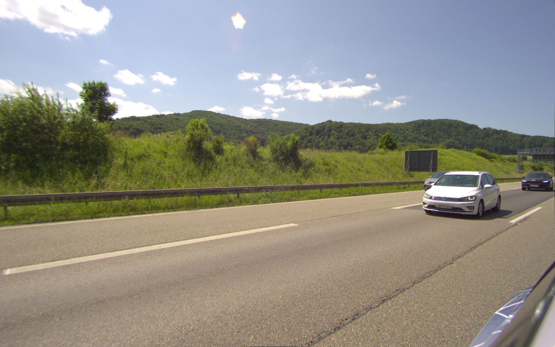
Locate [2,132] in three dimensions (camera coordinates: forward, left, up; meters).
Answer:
(12.28, 11.60, 1.57)

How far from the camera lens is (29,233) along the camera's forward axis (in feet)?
22.1

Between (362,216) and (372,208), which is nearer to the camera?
(362,216)

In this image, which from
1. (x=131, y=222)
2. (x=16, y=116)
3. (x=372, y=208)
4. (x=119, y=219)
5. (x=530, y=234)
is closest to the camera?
(x=530, y=234)

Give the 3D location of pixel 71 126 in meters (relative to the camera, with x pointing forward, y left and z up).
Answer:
(13.72, 9.65, 1.99)

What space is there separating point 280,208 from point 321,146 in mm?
19142

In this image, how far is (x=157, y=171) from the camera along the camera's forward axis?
582 inches

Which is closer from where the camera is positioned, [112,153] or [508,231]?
[508,231]

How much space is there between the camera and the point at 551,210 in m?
11.0

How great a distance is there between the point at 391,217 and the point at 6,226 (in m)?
11.1

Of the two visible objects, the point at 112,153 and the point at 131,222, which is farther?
the point at 112,153

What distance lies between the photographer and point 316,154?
26.6 meters

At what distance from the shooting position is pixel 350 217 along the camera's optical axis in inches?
364

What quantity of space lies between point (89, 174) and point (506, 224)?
1575 centimetres

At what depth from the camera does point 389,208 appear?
37.5 feet

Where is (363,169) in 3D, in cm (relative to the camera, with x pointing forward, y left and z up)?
(2747, -855, 9)

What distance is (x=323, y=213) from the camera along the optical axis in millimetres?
10024

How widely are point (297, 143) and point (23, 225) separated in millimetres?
17554

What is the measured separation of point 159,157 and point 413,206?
13034mm

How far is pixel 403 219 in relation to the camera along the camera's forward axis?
29.1 feet

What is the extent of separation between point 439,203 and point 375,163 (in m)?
22.7

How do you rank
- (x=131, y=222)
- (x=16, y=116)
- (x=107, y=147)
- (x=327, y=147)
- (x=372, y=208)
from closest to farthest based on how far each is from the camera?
(x=131, y=222) → (x=372, y=208) → (x=16, y=116) → (x=107, y=147) → (x=327, y=147)

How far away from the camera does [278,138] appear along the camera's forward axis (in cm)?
2296
